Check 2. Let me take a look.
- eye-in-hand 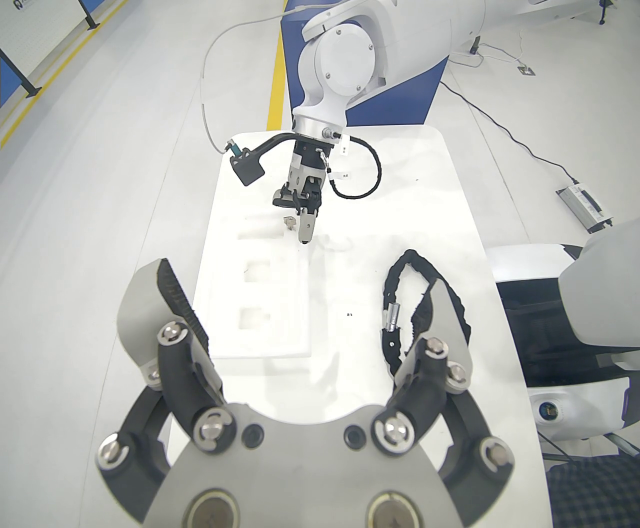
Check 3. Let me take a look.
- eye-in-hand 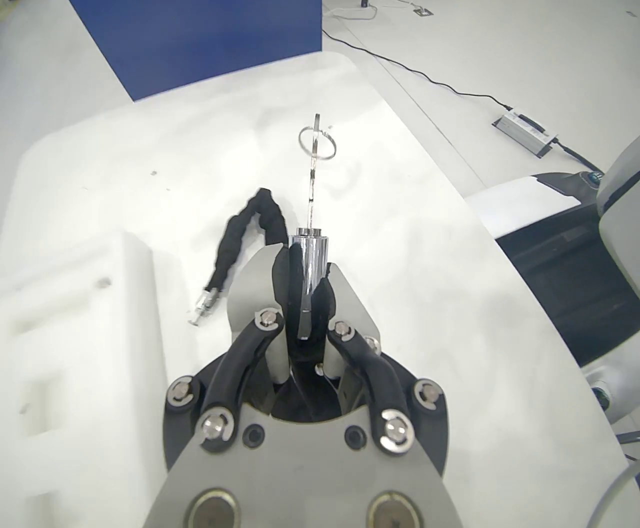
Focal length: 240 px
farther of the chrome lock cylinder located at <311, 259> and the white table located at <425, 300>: white table
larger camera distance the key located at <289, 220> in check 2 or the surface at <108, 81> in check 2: surface at <108, 81> in check 2
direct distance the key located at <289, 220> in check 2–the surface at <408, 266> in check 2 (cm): 25.8
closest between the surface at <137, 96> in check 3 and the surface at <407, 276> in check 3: surface at <407, 276> in check 3
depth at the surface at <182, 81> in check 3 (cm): 44.4
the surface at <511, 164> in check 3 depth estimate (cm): 106.2
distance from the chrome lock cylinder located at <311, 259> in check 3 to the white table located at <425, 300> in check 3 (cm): 16.6
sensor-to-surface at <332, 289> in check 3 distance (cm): 10.8
